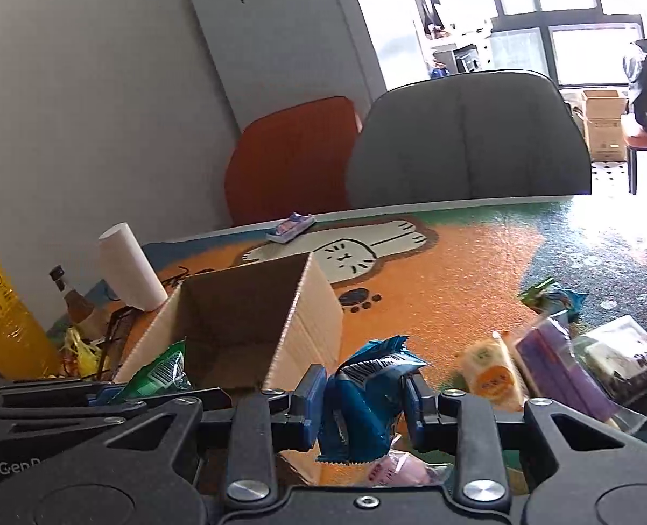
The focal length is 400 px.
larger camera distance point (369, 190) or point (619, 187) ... Point (619, 187)
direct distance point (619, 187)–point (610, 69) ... 128.1 cm
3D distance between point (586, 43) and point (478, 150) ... 263.7 cm
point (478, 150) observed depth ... 70.2 cm
